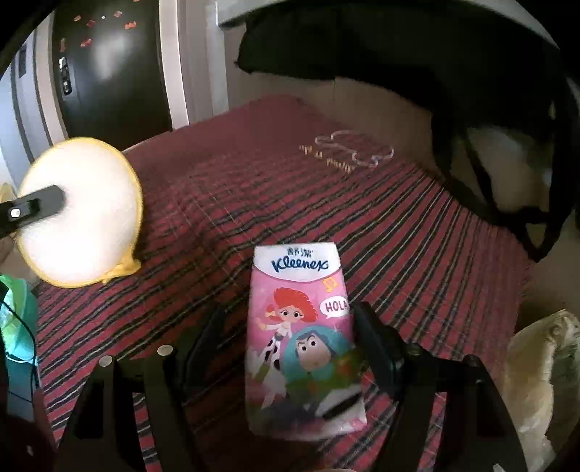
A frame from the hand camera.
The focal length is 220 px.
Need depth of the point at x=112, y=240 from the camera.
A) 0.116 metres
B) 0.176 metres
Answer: A
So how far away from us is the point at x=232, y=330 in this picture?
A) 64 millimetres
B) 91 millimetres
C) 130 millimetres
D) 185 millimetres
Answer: C
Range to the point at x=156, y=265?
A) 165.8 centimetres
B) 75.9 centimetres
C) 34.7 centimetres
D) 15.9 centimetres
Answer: D
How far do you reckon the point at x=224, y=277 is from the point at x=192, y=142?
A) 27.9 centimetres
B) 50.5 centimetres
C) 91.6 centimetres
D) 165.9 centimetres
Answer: A
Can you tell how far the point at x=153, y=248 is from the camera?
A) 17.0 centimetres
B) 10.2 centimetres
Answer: A
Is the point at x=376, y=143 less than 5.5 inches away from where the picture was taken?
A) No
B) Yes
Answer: A
